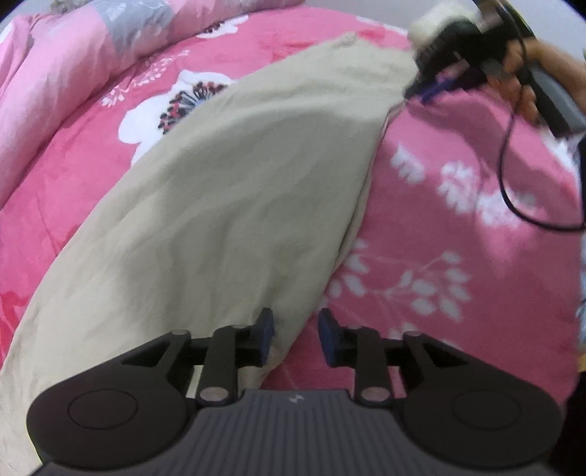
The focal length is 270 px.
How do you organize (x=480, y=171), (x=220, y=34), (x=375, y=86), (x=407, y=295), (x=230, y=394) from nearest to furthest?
(x=230, y=394) < (x=407, y=295) < (x=480, y=171) < (x=375, y=86) < (x=220, y=34)

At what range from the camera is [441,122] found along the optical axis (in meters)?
0.275

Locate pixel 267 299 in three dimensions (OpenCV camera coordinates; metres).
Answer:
(-0.018, 0.029, 0.191)

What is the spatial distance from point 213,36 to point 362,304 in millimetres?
566

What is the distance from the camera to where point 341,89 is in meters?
0.300

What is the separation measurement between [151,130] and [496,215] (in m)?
0.408

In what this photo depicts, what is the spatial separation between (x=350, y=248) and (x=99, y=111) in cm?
45.3

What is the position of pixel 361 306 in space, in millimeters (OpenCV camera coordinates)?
(48, 34, 190)

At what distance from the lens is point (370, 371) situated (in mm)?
75

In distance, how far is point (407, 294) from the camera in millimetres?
192

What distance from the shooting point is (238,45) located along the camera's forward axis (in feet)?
1.249

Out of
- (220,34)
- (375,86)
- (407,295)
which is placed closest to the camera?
(407,295)

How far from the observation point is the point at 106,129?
0.305 meters

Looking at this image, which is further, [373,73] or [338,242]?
[373,73]

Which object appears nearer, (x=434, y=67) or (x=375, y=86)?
(x=434, y=67)

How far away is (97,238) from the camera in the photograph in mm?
223

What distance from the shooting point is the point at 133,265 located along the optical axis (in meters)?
0.208

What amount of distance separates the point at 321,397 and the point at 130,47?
0.568 m

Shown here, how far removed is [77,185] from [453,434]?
1.328 ft

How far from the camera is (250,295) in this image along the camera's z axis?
0.633 ft

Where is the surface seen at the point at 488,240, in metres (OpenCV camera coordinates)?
(0.179, -0.016, 0.208)

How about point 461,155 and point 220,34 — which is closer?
point 461,155

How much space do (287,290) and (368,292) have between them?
0.059 m
